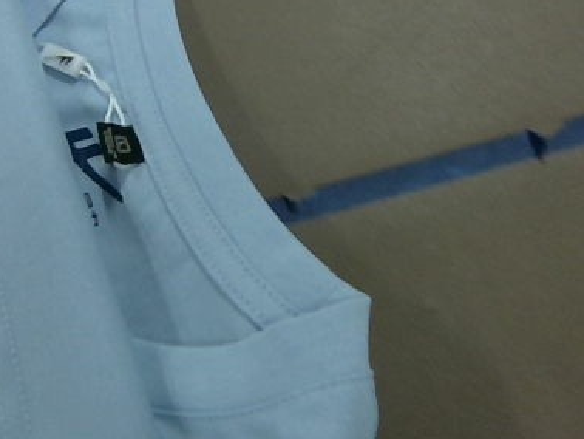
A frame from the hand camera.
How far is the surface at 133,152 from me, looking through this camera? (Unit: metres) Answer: 0.239 metres
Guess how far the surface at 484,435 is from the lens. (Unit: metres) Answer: 0.211 metres
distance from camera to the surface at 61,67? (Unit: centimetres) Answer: 25.2 centimetres
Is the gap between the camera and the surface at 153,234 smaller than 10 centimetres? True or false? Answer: false
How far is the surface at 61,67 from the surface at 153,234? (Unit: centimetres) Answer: 7.4 centimetres
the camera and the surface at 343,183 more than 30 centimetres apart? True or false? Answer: false
